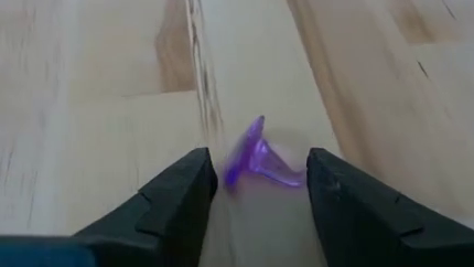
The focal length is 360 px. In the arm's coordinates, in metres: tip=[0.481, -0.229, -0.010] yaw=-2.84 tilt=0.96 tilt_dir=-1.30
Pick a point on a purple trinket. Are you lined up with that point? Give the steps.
Purple trinket: at (254, 162)
Going straight down, the gripper lands at: (262, 166)
Gap right in the picture ~ -0.003 m
Gap up in the picture ~ -0.001 m
Picture right, in the arm's axes = (cos(yaw), sin(yaw)) = (cos(-2.84), sin(-2.84)) = (-0.955, -0.297)
Picture up, in the arm's axes = (-sin(yaw), cos(yaw)) = (0.297, -0.955)
Move = gap right * picture right + gap up * picture up = -0.003 * (-0.955, -0.297) + (-0.001) * (0.297, -0.955) = (0.003, 0.002) m
Goal = tip + move = (0.481, -0.229) + (0.003, 0.002) = (0.484, -0.227) m
Length of the move = sqrt(0.003**2 + 0.002**2) = 0.004 m
Lined up (within 0.02 m)? 0.004 < 0.02, so yes
